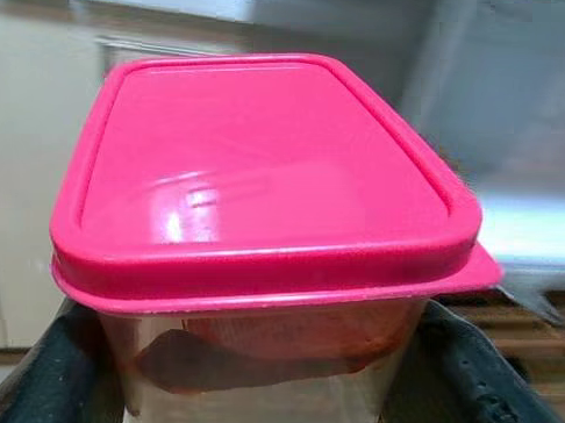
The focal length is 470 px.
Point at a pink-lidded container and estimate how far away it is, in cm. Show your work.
Pixel: (258, 229)
Opposite edges: (56, 279), (492, 261)
Apparent size = sqrt((492 - 56)**2 + (279 - 261)**2) = 436 px
Real size ~ 6.1 cm
Depth = focal length * real size / apparent size = 470 * 6.1 / 436 = 6.6 cm
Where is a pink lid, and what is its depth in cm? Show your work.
Pixel: (258, 181)
Opposite edges: (62, 190), (453, 174)
Apparent size = sqrt((453 - 62)**2 + (190 - 174)**2) = 391 px
Real size ~ 6.2 cm
Depth = focal length * real size / apparent size = 470 * 6.2 / 391 = 7.5 cm
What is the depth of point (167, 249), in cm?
6.0
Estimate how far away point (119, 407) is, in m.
0.086
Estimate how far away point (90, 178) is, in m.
0.078
